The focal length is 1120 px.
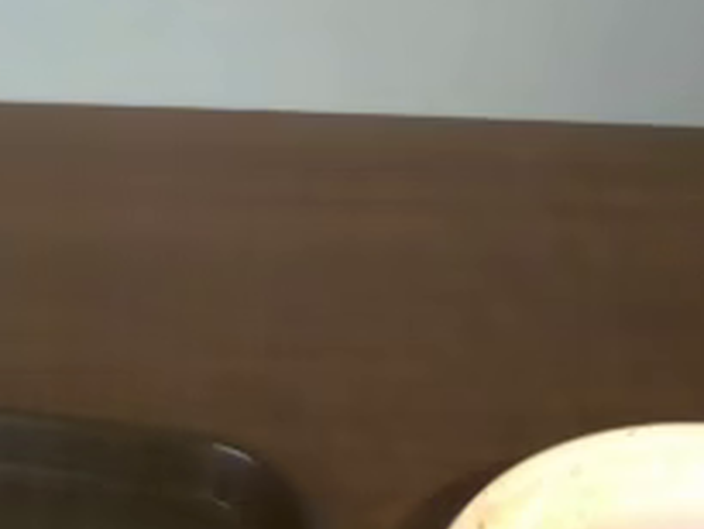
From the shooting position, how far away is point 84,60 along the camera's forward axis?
0.61 meters

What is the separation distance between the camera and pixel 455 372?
0.43 m

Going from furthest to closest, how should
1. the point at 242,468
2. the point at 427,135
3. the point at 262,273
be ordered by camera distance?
the point at 427,135
the point at 262,273
the point at 242,468

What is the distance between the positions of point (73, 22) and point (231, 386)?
0.927 feet

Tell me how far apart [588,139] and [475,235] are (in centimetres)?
13.9

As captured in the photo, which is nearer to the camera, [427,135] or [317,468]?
[317,468]

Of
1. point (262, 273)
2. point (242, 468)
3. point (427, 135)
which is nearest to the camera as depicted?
point (242, 468)

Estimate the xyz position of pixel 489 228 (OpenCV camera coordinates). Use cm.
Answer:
(6.2, -1.7, 53.8)

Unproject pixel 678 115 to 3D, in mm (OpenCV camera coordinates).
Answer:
(179, -84, 648)

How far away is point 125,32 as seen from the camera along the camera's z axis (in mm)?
606

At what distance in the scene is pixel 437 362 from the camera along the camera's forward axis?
438 mm

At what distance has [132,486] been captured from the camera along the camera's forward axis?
1.179ft

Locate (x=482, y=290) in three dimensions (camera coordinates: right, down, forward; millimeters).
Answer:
(54, 11, 488)

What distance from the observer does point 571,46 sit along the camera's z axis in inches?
24.62

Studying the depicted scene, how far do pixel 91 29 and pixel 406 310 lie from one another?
0.860ft

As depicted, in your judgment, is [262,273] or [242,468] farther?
[262,273]

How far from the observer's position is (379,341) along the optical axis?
0.45m

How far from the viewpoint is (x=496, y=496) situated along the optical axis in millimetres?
334

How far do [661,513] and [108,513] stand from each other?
0.556 feet

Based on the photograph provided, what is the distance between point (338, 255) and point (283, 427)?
0.13 meters

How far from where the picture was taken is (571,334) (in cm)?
46.4

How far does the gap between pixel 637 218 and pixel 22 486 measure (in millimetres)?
329
